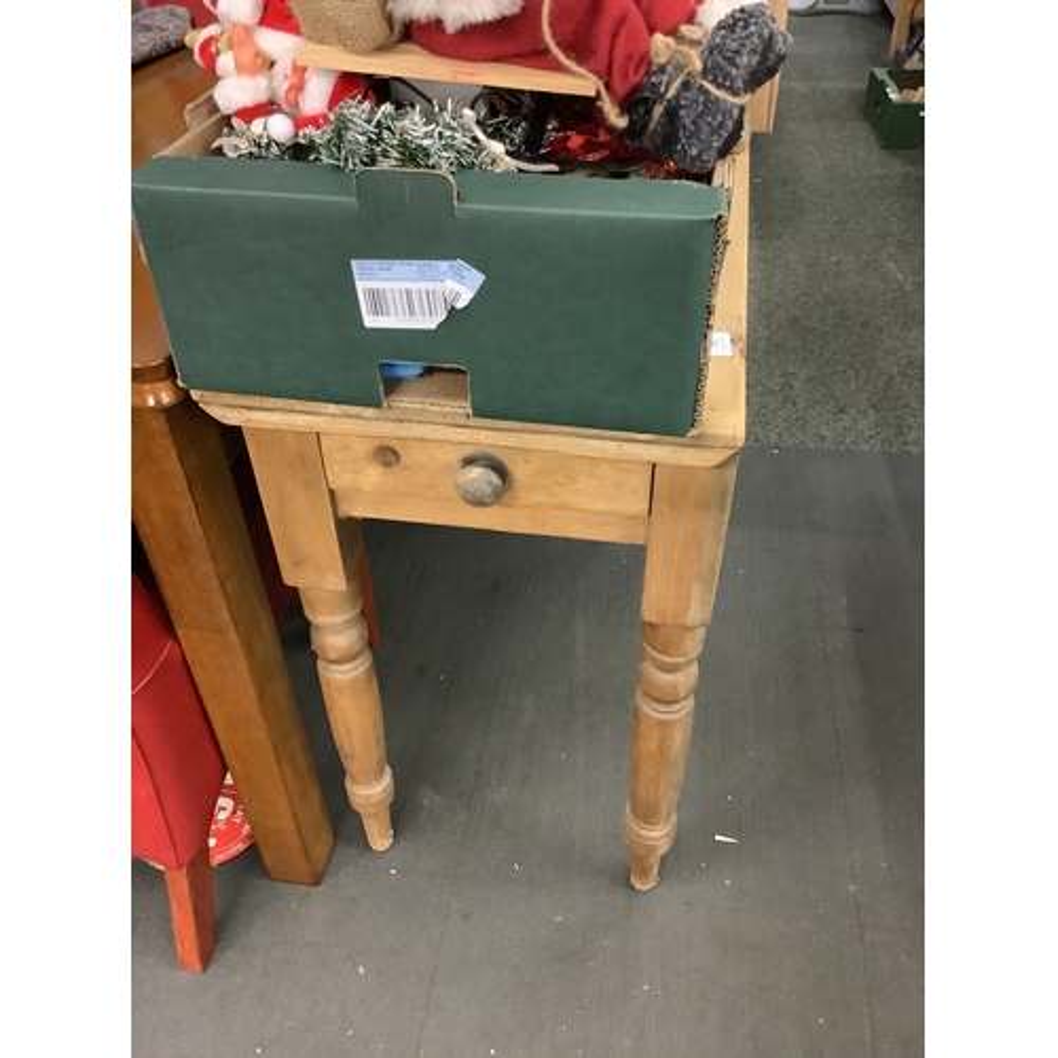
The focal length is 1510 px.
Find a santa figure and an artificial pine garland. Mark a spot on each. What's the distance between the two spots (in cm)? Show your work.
Santa figure: pixel (309, 96), depth ≈ 141.9 cm
Artificial pine garland: pixel (373, 140), depth ≈ 132.6 cm
Offset across the image ≈ 9.6 cm
Depth offset = 141.9 − 132.6 = 9.3 cm
Distance = √(offset across the image² + depth offset²) = √(9.6² + 9.3²) = 13.4 cm
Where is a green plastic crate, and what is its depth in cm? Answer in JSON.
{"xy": [896, 106], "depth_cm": 382.8}
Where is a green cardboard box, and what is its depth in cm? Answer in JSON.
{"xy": [422, 250], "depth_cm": 130.8}
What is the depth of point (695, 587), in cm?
154.5
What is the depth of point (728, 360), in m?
1.443
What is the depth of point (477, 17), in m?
1.330
